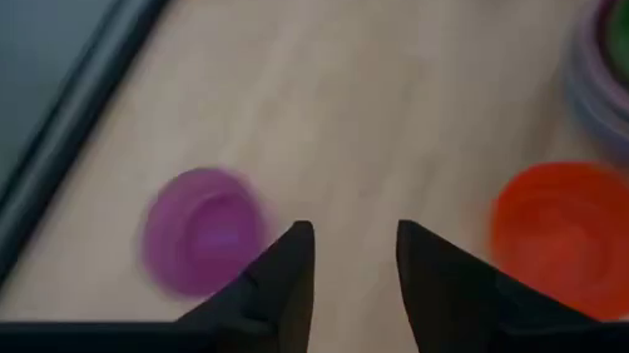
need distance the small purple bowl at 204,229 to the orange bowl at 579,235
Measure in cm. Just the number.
33.6
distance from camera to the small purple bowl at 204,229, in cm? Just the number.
40.7
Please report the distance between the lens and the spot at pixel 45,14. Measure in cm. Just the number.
170.8
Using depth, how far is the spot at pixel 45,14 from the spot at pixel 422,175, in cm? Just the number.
194.5
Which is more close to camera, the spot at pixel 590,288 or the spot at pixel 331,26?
spot at pixel 590,288
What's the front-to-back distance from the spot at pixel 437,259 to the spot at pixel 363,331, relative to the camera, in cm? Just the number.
26.4
